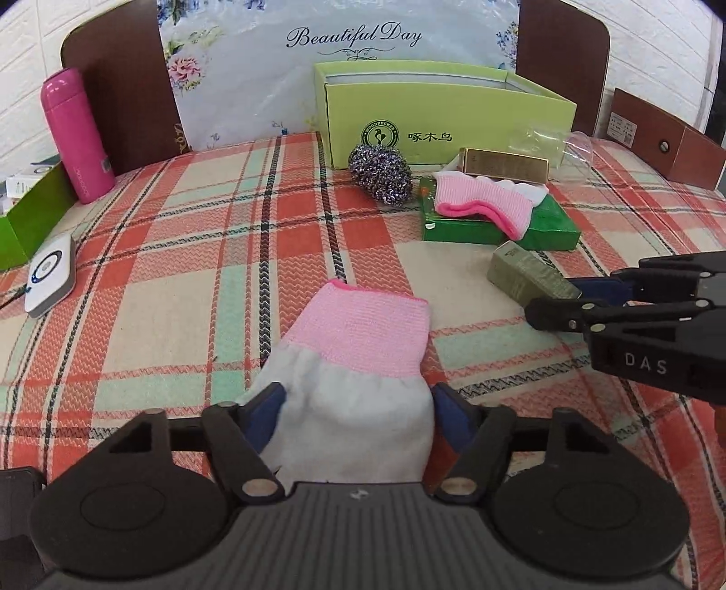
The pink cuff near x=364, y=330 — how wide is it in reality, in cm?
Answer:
7.0 cm
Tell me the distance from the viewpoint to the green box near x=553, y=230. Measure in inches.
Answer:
8.7 in
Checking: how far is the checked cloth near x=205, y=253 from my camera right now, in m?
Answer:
0.236 m
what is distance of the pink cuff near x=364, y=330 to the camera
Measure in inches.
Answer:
6.7 in
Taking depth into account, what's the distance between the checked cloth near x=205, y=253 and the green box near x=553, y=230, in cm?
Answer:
26.5 cm
